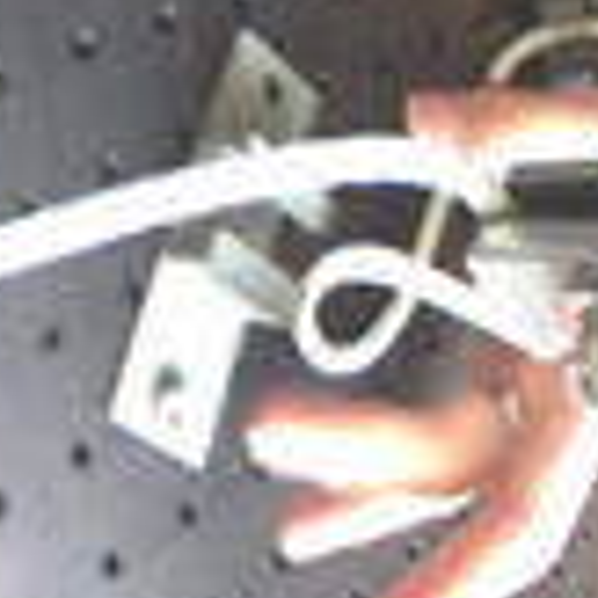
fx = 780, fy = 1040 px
Q1. Please report the distance between the lens and the spot at x=193, y=346. Round it.
A1. 20 centimetres

Q2. Would the surface at x=25, y=215 be more than 14 centimetres from the camera in this shot? (Y/N)
A2. Y

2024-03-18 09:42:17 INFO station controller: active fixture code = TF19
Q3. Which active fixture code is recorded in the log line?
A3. The recorded active fixture code is TF19.

Q4. Which of the two, the surface at x=382, y=76 or the surface at x=83, y=302, is further from the camera?
A4. the surface at x=382, y=76

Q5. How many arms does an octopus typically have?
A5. Eight arms

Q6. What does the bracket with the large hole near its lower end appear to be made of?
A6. The bracket appears to be made of metal.

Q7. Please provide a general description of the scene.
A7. A human hand reaches in from the right, near some equipment with white cables attached. A pale bracket lies behind the cables, against a dark surface dotted with small holes. The image is rather blurry, and some areas are overexposed.

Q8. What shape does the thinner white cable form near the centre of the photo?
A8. A rounded loop

Q9. The surface at x=156, y=120 and the surface at x=346, y=302: which of them is farther from the lens?
A9. the surface at x=346, y=302

